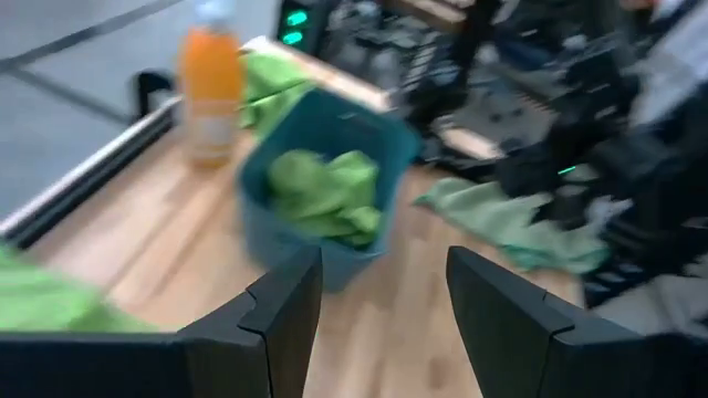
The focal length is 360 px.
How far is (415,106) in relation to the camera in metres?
0.66

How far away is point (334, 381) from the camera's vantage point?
0.39m

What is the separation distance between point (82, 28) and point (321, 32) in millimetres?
1381

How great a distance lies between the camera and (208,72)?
41.8 centimetres

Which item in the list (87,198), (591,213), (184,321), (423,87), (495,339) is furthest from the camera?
(423,87)

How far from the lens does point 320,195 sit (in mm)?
476

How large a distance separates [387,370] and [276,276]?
389 millimetres

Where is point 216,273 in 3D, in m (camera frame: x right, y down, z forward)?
(-0.167, 0.086, 0.427)

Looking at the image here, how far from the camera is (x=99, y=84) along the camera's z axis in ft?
5.82

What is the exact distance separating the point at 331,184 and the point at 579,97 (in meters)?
0.33

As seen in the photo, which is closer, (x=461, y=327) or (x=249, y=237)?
(x=461, y=327)

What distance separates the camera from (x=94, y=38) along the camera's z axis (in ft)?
6.58

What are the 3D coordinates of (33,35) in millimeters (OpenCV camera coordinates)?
(-1680, -866, 1851)

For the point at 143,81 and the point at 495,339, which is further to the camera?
the point at 143,81

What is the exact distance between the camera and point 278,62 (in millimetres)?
673

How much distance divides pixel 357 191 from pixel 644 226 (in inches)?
28.17

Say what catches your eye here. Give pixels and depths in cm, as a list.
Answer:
- tub [343,124]: 57.8 cm

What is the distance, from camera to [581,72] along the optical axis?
0.43 m
